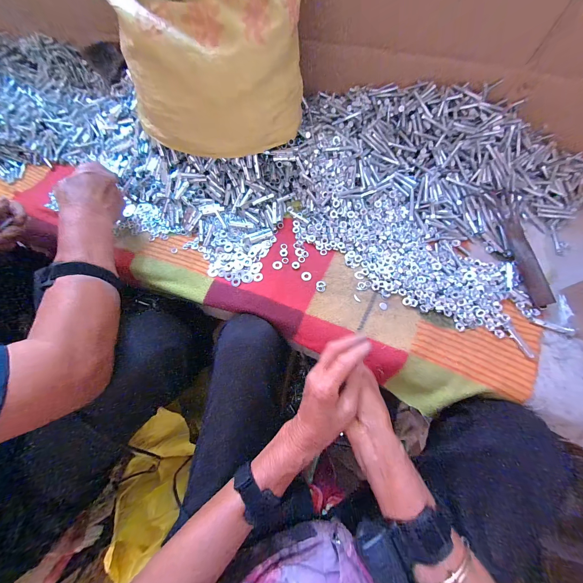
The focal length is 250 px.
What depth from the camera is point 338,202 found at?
1.455 feet

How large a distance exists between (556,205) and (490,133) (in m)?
0.182

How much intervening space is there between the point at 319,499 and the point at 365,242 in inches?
19.04

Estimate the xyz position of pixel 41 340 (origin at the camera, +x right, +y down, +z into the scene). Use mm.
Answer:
(-293, 57, 288)

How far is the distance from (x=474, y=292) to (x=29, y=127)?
3.243 ft

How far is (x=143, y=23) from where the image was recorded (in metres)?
0.337

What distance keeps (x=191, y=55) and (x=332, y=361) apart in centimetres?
46.6

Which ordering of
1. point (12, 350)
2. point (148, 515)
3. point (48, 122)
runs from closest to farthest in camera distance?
point (12, 350)
point (148, 515)
point (48, 122)

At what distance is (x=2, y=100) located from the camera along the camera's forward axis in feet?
1.863

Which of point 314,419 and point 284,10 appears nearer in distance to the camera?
point 314,419

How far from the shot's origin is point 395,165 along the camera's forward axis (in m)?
0.471

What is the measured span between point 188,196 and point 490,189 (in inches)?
22.23

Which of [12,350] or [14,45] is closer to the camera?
[12,350]

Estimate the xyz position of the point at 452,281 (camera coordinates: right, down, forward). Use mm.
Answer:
(262, -17, 403)

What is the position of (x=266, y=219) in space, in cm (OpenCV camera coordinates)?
(-4.8, -13.9, 47.8)

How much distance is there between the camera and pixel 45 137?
0.571 meters

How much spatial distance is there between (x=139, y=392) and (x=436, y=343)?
22.18 inches

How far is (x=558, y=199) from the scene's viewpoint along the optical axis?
45.7 cm

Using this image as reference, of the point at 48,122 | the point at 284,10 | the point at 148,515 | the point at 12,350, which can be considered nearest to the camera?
the point at 12,350

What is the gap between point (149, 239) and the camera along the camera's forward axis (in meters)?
0.490

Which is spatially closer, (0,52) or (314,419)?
(314,419)

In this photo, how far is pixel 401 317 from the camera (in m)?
0.400

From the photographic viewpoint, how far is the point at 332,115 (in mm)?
490
